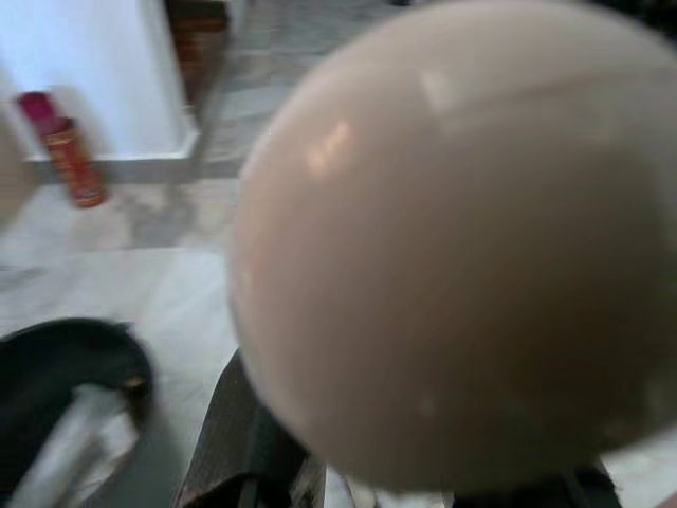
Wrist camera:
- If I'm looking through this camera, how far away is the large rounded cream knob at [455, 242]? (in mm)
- 55 millimeters
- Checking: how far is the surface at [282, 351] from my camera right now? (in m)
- 0.063 meters
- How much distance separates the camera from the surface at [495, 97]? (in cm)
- 6.7 centimeters
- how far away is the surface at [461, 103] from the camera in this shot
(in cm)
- 6.6 centimeters
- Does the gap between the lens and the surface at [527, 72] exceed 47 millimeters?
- yes
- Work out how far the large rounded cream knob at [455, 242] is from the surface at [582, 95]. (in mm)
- 37 millimeters
